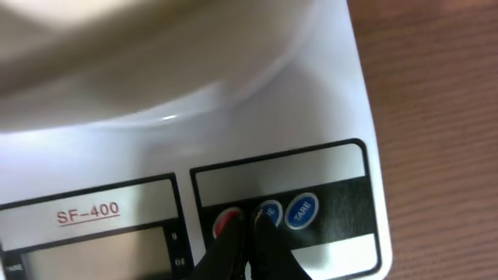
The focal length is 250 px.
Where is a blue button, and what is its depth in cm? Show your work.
Position in the image: (301, 212)
Endpoints: (301, 194), (301, 229)
Size in pixels = 229 - 194 = 35 px
Real size ≈ 1.3 cm
Depth = focal length × real size / size in pixels = 250 × 1.3 / 35 = 9.3 cm
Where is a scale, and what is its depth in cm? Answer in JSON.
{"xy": [120, 197], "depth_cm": 9.4}
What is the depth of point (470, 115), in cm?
12.1
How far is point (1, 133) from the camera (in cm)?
9.2
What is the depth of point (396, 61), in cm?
12.2
